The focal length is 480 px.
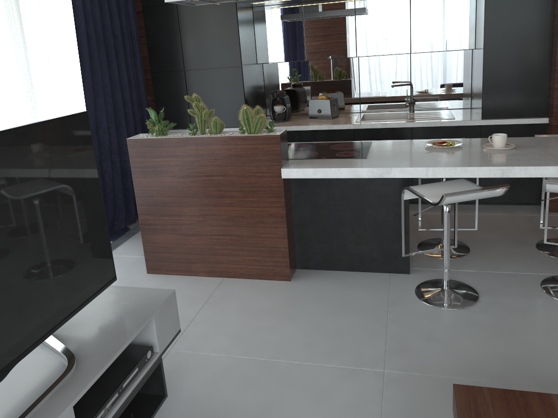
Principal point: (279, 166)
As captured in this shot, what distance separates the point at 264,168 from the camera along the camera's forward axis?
116 inches

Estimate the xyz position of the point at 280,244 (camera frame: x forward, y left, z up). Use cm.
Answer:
(305, -1, -50)

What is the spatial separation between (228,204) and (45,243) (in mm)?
1542

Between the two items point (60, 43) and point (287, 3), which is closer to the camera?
point (60, 43)

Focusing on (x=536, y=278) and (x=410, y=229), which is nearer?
(x=536, y=278)

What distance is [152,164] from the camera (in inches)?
123

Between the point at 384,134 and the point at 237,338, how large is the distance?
7.76 feet

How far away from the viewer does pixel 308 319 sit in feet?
8.73

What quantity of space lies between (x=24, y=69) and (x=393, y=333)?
2.84 meters

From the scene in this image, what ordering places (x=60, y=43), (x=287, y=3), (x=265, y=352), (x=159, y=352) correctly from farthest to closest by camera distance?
1. (x=287, y=3)
2. (x=60, y=43)
3. (x=265, y=352)
4. (x=159, y=352)

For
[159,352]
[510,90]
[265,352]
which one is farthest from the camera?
[510,90]

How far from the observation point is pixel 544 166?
8.29 ft

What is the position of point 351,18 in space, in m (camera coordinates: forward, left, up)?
(4.51, -0.68, 1.39)

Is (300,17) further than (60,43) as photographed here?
Yes

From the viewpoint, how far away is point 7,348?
144cm

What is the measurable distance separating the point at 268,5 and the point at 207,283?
2.80 meters

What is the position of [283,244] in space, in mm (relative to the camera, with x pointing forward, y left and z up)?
(3048, -29, -495)

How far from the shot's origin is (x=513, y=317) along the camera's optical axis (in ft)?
8.32

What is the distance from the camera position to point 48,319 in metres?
1.61

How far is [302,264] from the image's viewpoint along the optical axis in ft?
10.7

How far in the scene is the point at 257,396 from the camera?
6.89 feet

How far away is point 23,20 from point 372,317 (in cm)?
295

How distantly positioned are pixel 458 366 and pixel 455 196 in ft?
2.59
